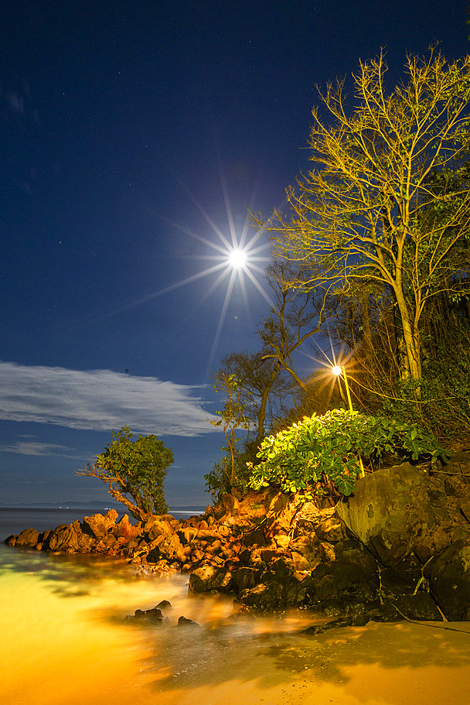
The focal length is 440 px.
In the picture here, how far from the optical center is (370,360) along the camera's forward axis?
450 inches

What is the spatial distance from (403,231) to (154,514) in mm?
16511

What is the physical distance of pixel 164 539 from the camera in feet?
46.8

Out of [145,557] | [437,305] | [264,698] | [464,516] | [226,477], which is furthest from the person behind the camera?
[226,477]

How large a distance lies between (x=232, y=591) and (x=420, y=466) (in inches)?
183

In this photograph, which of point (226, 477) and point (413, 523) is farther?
point (226, 477)

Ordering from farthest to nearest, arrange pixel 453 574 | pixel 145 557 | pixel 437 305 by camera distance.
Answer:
1. pixel 145 557
2. pixel 437 305
3. pixel 453 574

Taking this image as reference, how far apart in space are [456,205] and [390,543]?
23.9ft

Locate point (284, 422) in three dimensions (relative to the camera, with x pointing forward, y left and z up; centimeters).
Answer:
(1593, -176, -253)

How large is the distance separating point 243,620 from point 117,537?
1211cm

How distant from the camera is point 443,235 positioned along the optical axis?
10.4 m

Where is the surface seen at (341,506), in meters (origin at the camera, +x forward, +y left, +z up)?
(8.05, -1.93, -2.79)

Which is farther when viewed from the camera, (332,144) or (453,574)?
(332,144)

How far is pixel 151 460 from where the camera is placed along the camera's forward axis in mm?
20110

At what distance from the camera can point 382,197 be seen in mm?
10186

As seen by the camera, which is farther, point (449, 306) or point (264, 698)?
point (449, 306)

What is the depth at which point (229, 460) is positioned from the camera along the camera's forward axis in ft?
60.8

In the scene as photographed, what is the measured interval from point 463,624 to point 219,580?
17.5 feet

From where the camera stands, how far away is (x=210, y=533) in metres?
13.8

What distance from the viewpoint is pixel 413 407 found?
26.8ft

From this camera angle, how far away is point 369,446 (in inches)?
301

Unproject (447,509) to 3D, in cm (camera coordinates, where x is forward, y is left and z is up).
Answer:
(726, -347, -256)

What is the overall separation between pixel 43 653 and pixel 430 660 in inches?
233
